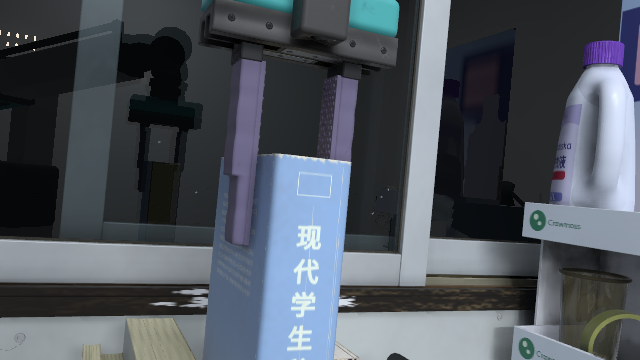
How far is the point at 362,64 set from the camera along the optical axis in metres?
0.381

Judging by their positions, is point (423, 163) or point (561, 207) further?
point (423, 163)

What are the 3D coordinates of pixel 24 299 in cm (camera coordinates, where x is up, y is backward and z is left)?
(-13.3, -58.7, 32.8)

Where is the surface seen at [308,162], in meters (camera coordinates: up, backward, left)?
(0.010, -0.315, 0.007)

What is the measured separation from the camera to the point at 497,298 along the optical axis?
85.7 cm

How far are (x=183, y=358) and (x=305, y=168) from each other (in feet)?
0.753

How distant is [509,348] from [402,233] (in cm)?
28.2

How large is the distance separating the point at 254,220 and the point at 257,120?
0.064 m

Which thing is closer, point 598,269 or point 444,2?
point 444,2

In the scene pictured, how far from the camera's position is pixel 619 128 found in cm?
68.3

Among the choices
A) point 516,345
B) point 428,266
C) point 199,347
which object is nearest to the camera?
point 199,347

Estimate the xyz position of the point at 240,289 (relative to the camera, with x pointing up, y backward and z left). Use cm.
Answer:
(-7.3, -35.1, 5.3)

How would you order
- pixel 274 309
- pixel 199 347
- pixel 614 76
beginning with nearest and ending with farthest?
1. pixel 274 309
2. pixel 199 347
3. pixel 614 76

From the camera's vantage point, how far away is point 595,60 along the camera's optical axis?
75.5 centimetres

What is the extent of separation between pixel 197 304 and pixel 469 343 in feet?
1.451

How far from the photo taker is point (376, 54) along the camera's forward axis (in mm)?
361

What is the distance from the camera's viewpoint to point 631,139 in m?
0.730

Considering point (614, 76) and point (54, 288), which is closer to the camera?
point (54, 288)

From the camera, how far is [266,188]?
0.320m

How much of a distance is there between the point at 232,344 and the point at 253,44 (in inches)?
7.82

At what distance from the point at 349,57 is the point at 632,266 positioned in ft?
2.266

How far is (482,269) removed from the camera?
915 millimetres

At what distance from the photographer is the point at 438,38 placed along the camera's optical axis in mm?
815
